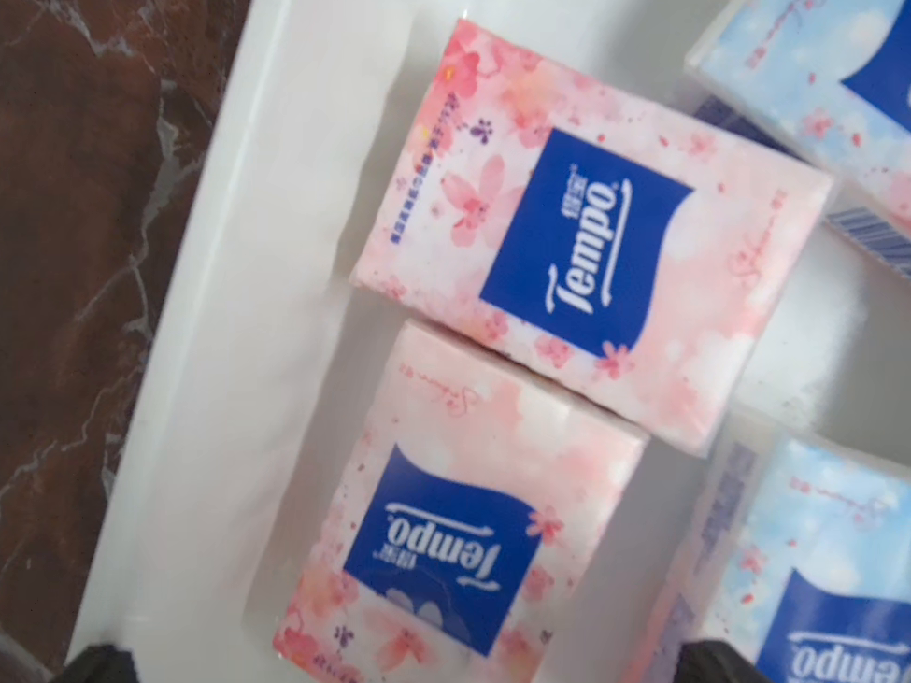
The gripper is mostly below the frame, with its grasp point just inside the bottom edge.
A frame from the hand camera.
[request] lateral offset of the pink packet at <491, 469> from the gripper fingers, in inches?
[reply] Right 0.7 in
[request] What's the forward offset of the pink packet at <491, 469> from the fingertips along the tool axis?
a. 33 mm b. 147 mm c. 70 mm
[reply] a
